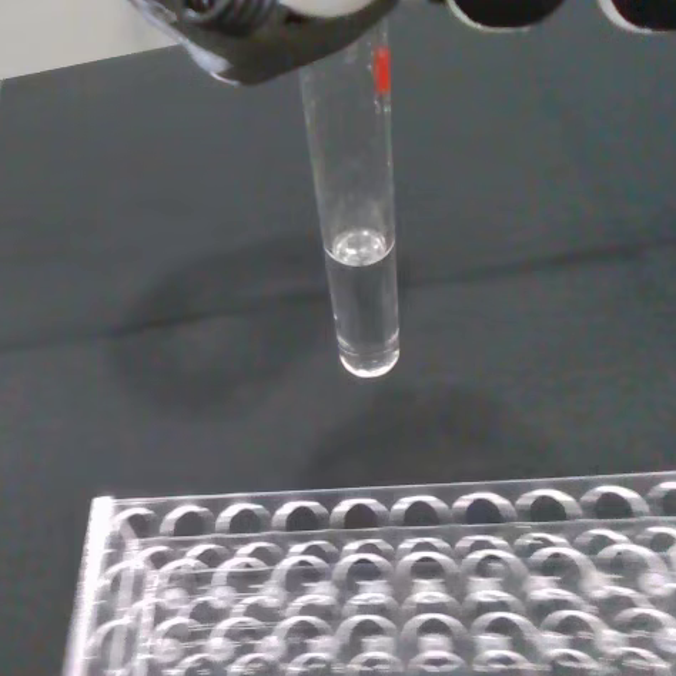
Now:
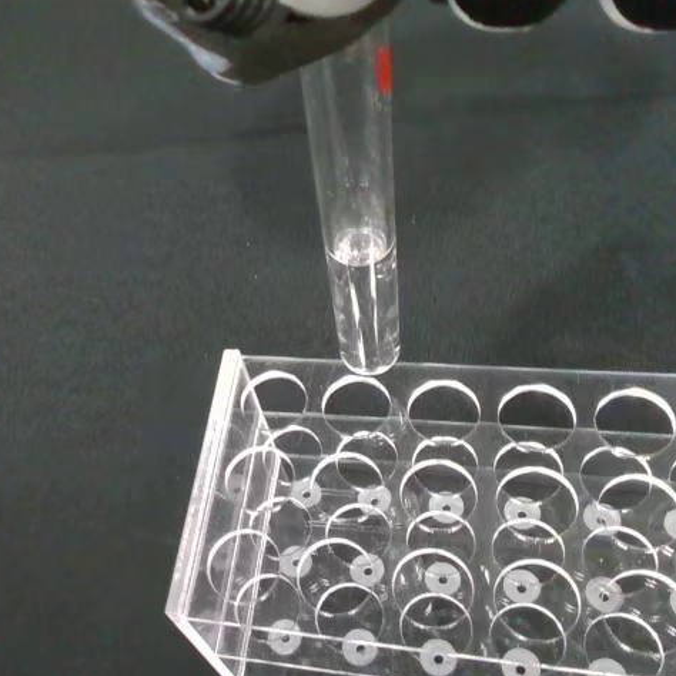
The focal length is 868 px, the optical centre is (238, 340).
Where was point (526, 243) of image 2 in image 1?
[320, 397]
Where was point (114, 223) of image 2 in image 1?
[18, 406]
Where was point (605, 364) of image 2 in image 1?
[373, 481]
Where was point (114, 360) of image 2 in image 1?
[22, 513]
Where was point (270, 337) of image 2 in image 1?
[140, 484]
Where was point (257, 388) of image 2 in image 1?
[125, 523]
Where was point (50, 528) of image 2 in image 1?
out of view
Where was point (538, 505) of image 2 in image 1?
[328, 587]
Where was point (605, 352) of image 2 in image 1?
[373, 473]
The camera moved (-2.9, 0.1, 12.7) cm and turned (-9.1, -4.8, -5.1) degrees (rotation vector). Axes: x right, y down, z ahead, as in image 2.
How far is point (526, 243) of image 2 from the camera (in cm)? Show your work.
Same point in image 1: (320, 397)
Lens distortion: small
Corrected for the turn = (320, 397) rotated by (9.1, 4.8, 5.1) degrees = (395, 269)
Parallax in x = 395 - 526 = -131 px
Pixels from centre = 395 - 238 = 157 px
Depth = (focal length · move right - pixels from centre · move ahead) / parallax = (868 · (-2.9) - 157 · 12.7) / (-131) = (-2517.2 - 1993.9) / (-131) = -4511.1 / (-131) = 34.4 cm
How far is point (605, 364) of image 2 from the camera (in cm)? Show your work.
Same point in image 1: (373, 481)
Lens distortion: small
Corrected for the turn = (373, 481) rotated by (9.1, 4.8, 5.1) degrees = (439, 358)
Parallax in x = 439 - 605 = -166 px
Pixels from centre = 439 - 238 = 201 px
Depth = (focal length · move right - pixels from centre · move ahead) / parallax = (868 · (-2.9) - 201 · 12.7) / (-166) = (-2517.2 - 2552.7) / (-166) = -5069.9 / (-166) = 30.5 cm
